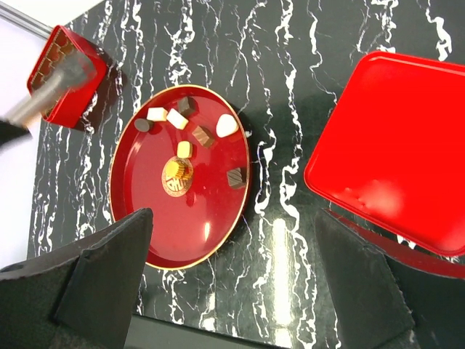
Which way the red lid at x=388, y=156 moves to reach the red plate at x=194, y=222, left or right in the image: left.
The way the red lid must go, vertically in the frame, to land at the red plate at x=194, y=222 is down.
